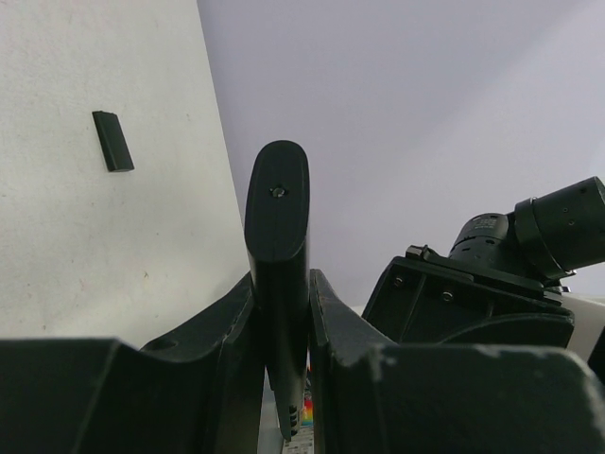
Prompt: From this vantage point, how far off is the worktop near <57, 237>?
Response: Measured from the camera, the worktop near <57, 237> is 302 mm away.

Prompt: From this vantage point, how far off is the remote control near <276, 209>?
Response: Measured from the camera, the remote control near <276, 209> is 79 mm away.

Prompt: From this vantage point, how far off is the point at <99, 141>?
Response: Measured from the camera, the point at <99, 141> is 377 mm away.

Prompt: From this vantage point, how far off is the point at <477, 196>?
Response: Measured from the camera, the point at <477, 196> is 815 mm away.

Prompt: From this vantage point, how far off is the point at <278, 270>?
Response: Measured from the camera, the point at <278, 270> is 75 mm away.

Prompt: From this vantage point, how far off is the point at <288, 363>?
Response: Measured from the camera, the point at <288, 363> is 111 mm away.

